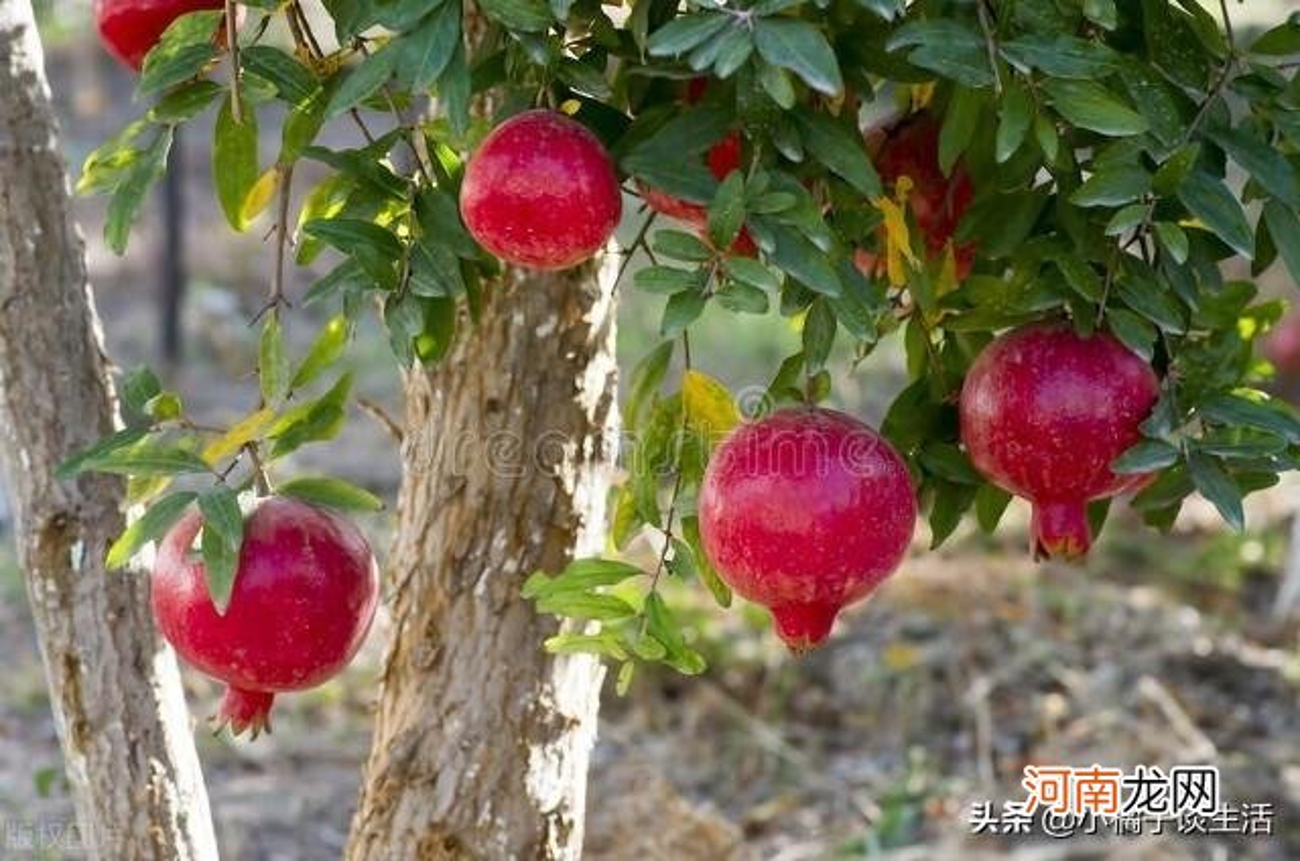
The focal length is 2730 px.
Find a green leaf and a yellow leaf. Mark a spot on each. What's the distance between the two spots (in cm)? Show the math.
Green leaf: pixel (234, 161), depth ≈ 125.9 cm
Yellow leaf: pixel (896, 232), depth ≈ 119.4 cm
Gap in the image plane ≈ 30.2 cm
Depth gap = 125.9 - 119.4 = 6.5 cm
Distance = √(gap in the image plane² + depth gap²) = √(30.2² + 6.5²) = 30.9 cm
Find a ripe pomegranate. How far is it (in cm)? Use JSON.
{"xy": [805, 516], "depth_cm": 109.9}
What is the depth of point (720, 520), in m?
1.121
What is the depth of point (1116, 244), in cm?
116.1
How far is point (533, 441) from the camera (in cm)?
145.3
